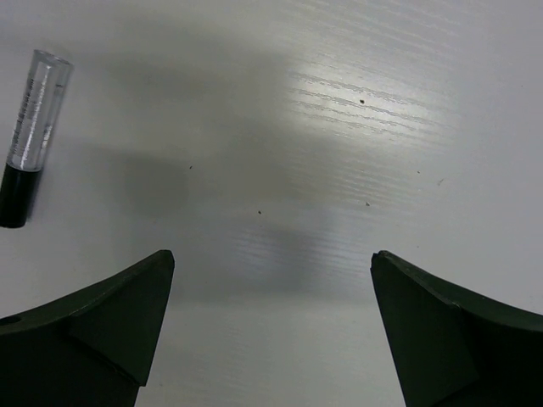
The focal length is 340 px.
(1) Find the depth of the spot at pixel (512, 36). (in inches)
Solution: Roughly 6.3 in.
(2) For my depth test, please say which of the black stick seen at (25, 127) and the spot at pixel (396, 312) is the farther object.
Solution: The black stick seen at (25, 127), I'd say.
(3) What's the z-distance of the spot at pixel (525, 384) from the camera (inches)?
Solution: Its depth is about 2.4 in.
